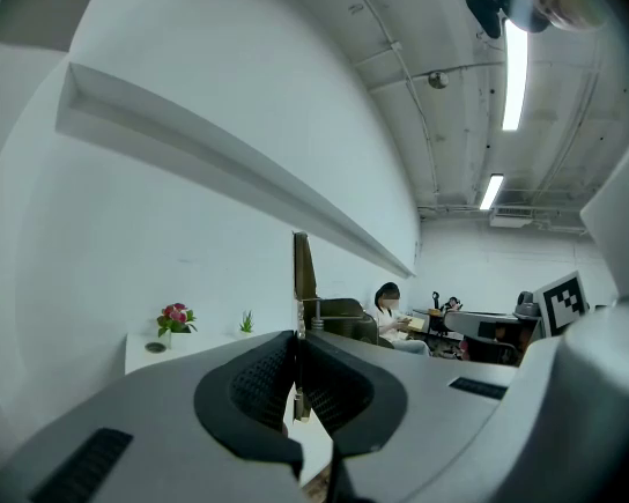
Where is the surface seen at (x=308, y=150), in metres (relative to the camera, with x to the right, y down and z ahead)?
(-0.022, -0.494, 0.787)

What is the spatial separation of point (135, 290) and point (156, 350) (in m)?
0.21

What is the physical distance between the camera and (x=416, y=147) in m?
2.25

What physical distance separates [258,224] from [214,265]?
27.5 cm

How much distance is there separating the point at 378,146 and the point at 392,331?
1.92 m

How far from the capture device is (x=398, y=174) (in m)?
2.31

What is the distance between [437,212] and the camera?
4000mm

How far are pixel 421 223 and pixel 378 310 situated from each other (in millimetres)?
3893

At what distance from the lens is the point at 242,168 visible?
0.69 m

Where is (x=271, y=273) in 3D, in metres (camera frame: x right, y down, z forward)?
(-0.218, 0.113, 0.861)

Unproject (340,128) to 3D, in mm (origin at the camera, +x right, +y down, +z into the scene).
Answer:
(191, -811, 1024)

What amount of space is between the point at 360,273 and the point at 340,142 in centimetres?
119.0

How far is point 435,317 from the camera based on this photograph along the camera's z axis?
3.33 meters

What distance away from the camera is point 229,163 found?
640 mm

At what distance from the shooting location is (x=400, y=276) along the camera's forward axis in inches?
132.32

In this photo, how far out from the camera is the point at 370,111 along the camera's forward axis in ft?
4.94

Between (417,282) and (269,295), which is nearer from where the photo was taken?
(269,295)

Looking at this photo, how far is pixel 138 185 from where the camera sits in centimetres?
38.4

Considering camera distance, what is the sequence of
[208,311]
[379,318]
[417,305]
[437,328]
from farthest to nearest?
[417,305] > [437,328] > [379,318] > [208,311]

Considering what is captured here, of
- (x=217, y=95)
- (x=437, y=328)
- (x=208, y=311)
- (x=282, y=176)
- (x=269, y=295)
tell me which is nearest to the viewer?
(x=217, y=95)

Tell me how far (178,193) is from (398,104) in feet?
8.05

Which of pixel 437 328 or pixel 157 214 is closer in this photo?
pixel 157 214

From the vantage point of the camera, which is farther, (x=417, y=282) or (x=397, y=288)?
(x=417, y=282)
